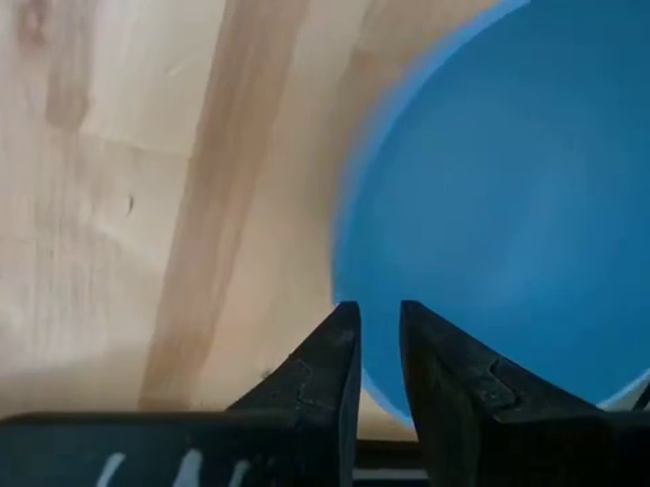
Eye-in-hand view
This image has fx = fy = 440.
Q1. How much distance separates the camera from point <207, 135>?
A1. The depth is 16 centimetres.

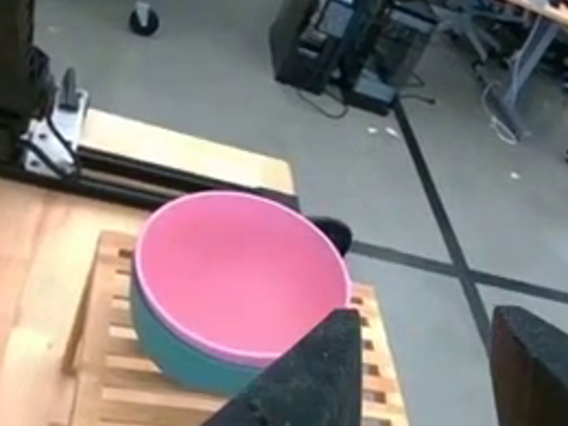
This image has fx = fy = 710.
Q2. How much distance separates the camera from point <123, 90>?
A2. The depth is 274 centimetres.

